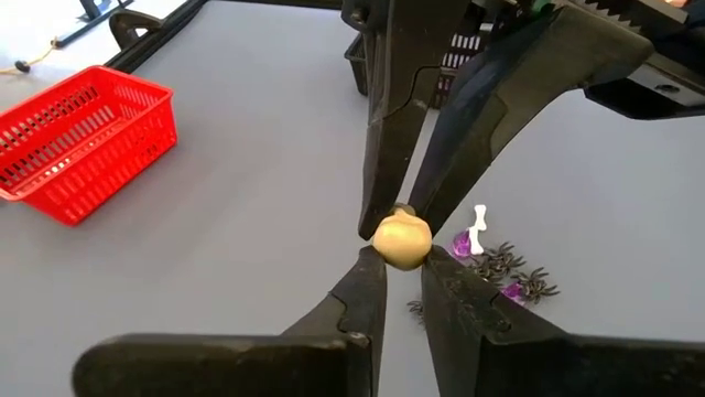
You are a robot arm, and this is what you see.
which farther the pale tan skull trinket at (401, 240) or the point at (560, 310)	The point at (560, 310).
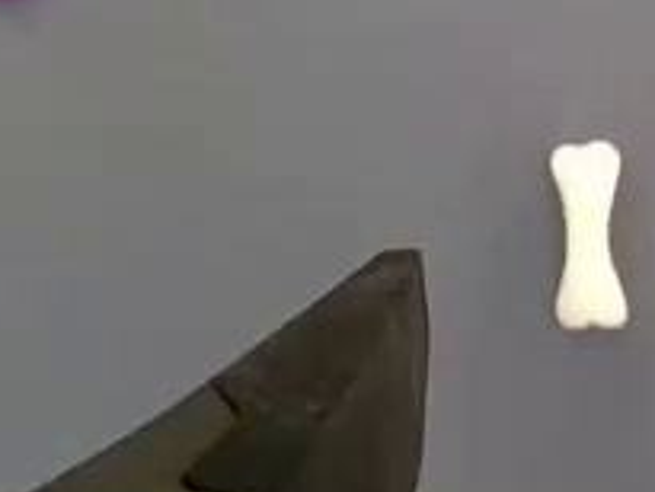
which farther the point at (407, 362) or the lone white bone at (589, 231)	The lone white bone at (589, 231).
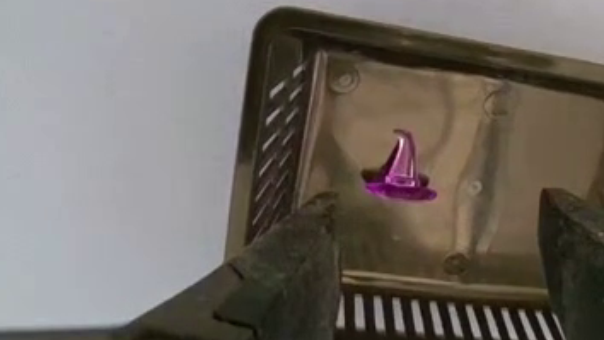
which farther the point at (255, 289) or the point at (406, 9)	The point at (406, 9).
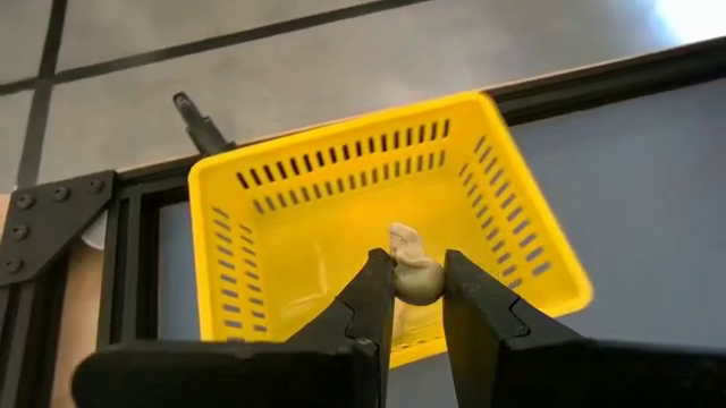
which farther the pale tan trinket at (410, 272) or the point at (494, 312)	The pale tan trinket at (410, 272).
